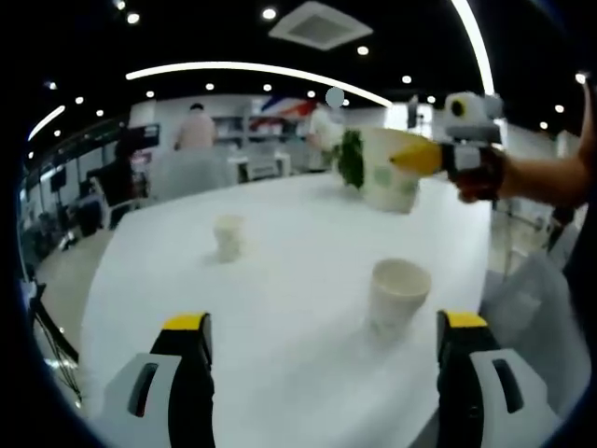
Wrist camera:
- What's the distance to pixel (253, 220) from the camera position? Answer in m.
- 0.605 m.
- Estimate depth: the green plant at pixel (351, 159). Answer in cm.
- 76.9 cm.
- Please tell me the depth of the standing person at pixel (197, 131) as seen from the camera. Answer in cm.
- 176.7 cm.
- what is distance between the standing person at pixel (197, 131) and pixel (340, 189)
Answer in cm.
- 191.6 cm.
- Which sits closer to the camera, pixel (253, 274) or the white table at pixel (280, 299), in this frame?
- The white table at pixel (280, 299).
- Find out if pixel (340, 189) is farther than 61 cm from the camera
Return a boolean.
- True
